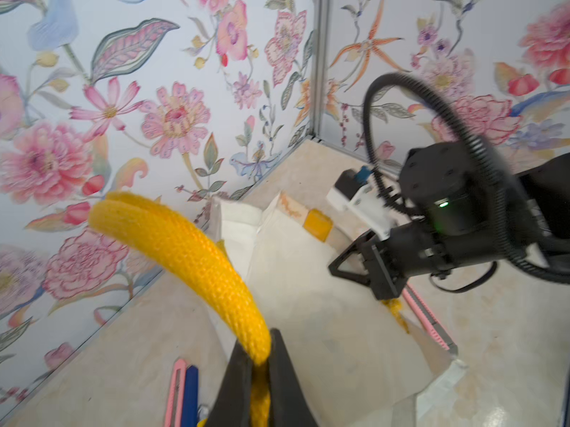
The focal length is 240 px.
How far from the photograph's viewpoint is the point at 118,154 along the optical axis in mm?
387

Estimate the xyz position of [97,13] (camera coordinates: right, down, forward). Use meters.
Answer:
(-0.253, -0.252, 0.292)

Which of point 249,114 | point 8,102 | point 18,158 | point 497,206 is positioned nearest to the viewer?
point 497,206

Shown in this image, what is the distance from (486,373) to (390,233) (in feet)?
1.155

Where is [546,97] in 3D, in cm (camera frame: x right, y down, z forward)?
(51.5, -21.7, 52.8)

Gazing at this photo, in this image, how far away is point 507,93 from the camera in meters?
0.555

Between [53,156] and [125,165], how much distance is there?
0.103 metres

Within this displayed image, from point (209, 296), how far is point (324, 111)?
87.5 cm

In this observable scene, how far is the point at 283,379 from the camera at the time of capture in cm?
7.0

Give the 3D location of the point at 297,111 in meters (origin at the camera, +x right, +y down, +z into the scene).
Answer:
(0.038, -0.314, 0.788)

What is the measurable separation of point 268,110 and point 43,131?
500mm

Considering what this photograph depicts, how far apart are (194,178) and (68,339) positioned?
412mm

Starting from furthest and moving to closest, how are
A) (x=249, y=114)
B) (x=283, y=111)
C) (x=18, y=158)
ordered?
(x=283, y=111) > (x=249, y=114) > (x=18, y=158)

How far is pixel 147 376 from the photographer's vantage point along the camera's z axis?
0.449 metres

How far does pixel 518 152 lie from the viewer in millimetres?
609

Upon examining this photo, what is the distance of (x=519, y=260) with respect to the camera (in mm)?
216

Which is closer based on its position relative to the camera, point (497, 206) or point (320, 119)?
point (497, 206)

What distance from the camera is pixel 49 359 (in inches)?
17.66

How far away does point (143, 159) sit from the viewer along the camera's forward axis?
42.6 cm

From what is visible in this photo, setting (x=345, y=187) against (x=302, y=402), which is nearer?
(x=302, y=402)

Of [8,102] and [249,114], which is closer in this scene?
[8,102]

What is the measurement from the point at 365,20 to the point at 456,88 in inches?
10.58

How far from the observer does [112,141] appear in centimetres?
37.0
